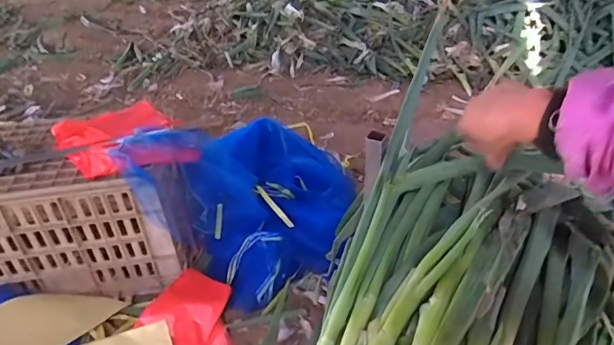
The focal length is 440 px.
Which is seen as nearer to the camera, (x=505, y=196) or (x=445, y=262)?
(x=445, y=262)

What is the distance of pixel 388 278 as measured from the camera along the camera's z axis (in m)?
0.535

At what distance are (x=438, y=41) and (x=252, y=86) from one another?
84.7 cm

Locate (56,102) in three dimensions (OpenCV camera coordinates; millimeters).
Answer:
(-1047, -293, 1842)

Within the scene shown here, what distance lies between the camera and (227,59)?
2116 millimetres

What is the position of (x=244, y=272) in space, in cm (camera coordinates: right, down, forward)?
(-13.5, 21.7, 95.5)

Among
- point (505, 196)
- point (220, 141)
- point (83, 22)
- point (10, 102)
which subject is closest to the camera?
point (505, 196)

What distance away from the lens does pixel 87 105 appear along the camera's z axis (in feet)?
5.971

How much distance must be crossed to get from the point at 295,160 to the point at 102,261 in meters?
0.506

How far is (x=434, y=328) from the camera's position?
447 millimetres

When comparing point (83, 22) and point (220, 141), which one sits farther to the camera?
point (83, 22)

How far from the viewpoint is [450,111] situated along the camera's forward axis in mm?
1683

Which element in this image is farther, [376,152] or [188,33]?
[188,33]

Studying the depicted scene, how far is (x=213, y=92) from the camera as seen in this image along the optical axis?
1.862 m

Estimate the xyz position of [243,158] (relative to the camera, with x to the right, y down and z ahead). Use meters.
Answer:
(-0.149, -0.033, 1.032)

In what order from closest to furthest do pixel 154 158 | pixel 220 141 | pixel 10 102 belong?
1. pixel 154 158
2. pixel 220 141
3. pixel 10 102

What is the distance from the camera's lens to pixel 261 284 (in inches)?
37.64

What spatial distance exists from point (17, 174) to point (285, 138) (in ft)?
2.053

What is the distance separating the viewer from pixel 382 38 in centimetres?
204.1

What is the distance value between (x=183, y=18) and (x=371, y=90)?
1.401 m

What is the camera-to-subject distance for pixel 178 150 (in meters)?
0.919

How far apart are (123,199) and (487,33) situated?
5.695ft

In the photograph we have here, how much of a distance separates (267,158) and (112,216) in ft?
1.249
